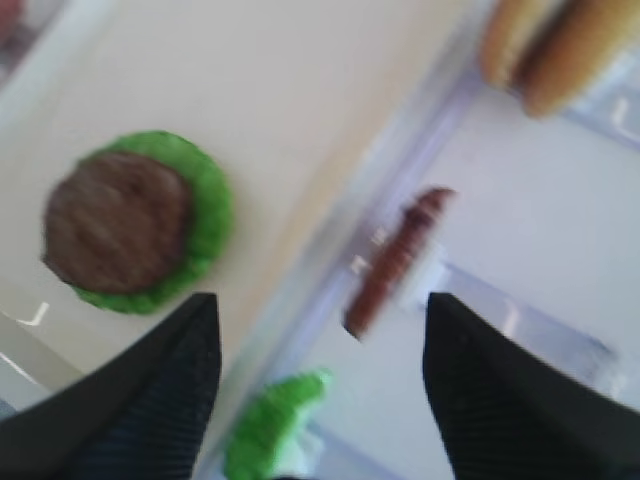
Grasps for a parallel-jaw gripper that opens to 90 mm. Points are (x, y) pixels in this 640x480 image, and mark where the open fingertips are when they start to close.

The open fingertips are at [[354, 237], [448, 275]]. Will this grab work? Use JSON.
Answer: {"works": true}

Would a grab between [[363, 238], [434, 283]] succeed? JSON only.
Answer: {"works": true}

